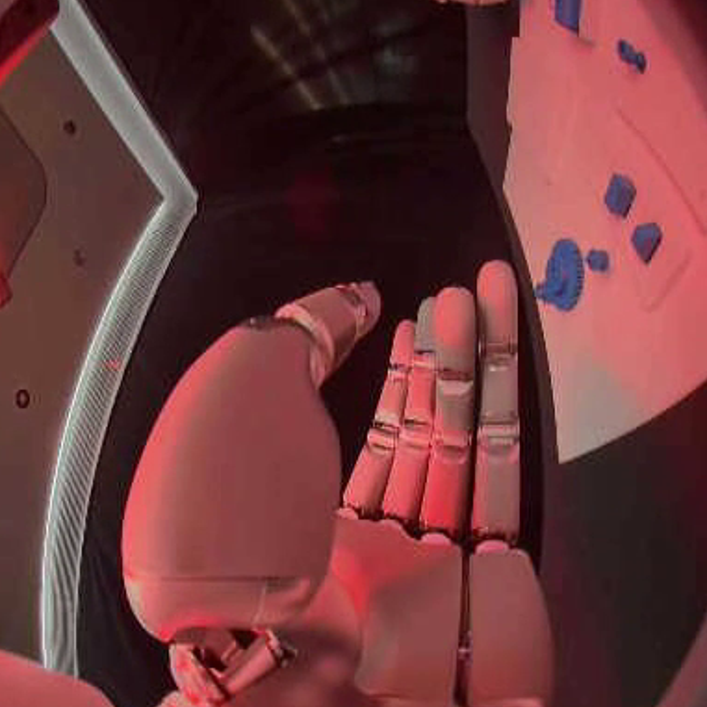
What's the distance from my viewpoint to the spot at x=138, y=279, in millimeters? approx. 1188 millimeters
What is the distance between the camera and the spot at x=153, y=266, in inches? approx. 50.9 inches
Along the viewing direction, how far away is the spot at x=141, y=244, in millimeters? approx. 1210 millimeters
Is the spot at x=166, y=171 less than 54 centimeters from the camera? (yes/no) no
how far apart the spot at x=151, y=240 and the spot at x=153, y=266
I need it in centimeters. approx. 14.9 centimeters
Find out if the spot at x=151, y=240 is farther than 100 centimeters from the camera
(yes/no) yes
